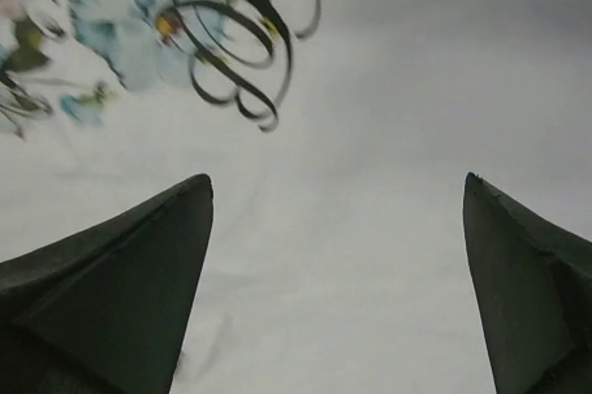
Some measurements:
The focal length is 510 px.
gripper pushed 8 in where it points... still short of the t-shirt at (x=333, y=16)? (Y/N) N.
